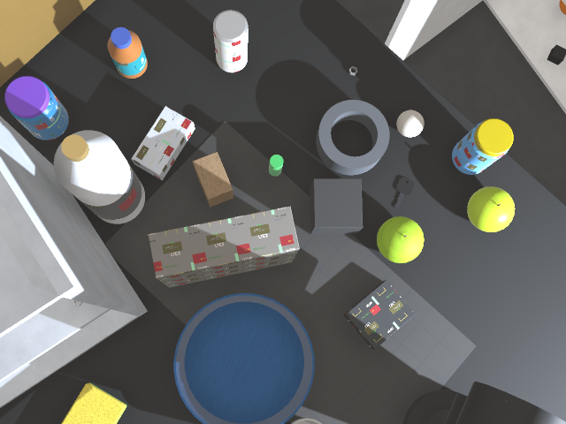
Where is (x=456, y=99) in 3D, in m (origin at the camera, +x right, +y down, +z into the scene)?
(0.502, -0.326, 2.113)

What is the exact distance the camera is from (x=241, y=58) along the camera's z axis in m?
1.188

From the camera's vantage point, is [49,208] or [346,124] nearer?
[49,208]

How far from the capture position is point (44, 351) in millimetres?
889

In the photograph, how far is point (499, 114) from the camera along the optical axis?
2111 millimetres

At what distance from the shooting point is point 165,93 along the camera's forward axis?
1.224 meters

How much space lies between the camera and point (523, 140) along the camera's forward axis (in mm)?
2101

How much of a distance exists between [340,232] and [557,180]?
45.07 inches

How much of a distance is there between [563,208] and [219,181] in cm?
57.6

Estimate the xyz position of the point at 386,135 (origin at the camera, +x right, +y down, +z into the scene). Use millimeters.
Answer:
(166, -123, 1181)

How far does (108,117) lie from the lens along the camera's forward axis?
1212mm

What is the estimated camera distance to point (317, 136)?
119.1cm

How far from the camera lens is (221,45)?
3.704 ft

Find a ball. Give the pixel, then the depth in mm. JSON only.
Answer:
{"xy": [410, 124], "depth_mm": 1191}

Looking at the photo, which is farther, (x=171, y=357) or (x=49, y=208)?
(x=171, y=357)

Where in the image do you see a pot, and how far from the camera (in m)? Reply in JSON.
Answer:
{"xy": [244, 361], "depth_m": 1.148}

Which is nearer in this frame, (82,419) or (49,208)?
(49,208)

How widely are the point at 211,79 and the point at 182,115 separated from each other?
80 millimetres

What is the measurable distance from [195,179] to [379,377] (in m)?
0.435
